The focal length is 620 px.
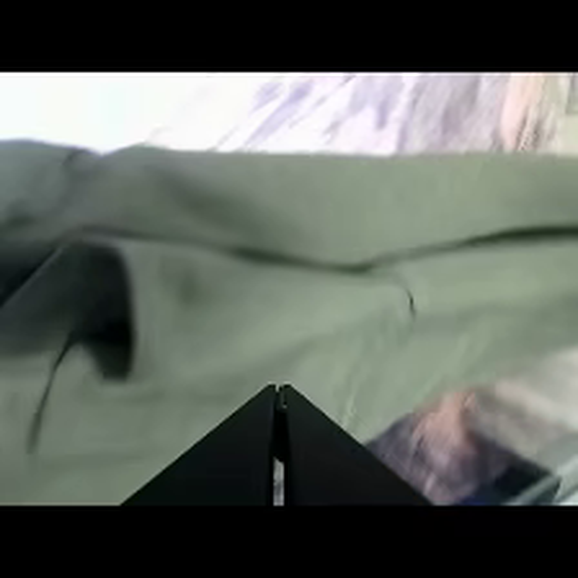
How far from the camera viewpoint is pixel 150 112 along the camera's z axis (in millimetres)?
259

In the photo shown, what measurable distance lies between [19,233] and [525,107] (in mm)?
348

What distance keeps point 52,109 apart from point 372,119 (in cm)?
17.5

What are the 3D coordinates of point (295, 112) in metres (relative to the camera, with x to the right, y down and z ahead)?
(0.013, -0.092, 0.305)

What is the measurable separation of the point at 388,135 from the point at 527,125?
0.143 metres

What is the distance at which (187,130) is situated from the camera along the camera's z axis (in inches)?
10.70

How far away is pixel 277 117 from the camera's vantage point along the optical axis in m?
0.299

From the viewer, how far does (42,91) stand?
0.230 metres

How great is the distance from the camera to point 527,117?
429 millimetres

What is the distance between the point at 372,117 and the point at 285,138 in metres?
0.061

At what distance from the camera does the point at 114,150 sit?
0.827 feet

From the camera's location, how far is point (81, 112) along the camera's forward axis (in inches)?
9.47

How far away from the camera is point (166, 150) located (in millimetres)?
262

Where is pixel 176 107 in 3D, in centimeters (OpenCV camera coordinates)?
(-4.0, -8.2, 26.5)

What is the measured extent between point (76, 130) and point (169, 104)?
4.3 cm

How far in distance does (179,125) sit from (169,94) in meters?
0.014

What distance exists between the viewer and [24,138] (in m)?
0.230

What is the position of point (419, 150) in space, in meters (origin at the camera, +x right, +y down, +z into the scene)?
(0.089, -0.088, 0.368)
